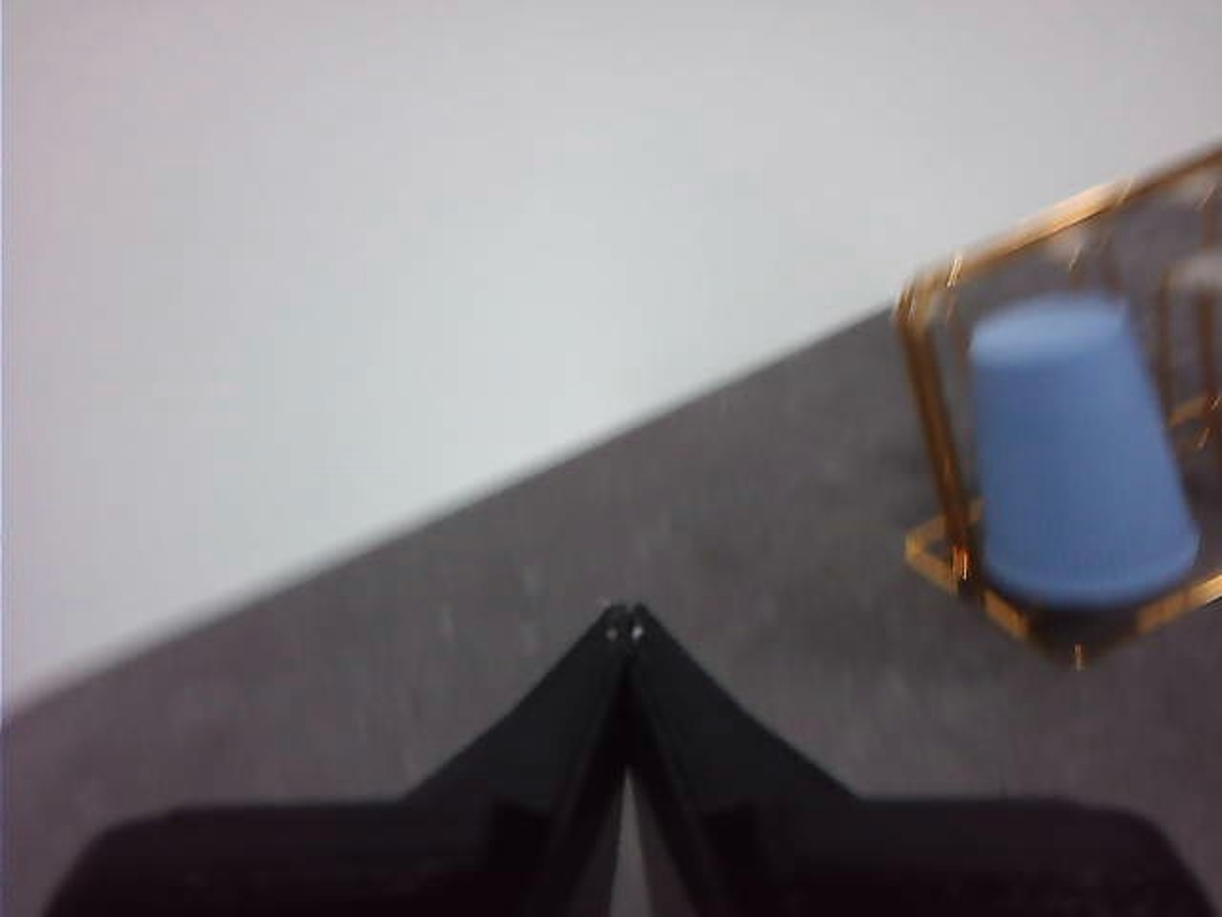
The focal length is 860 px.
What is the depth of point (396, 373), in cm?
73.7
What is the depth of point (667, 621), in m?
0.522
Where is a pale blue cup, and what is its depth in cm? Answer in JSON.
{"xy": [1089, 520], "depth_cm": 34.3}
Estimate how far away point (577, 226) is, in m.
0.746
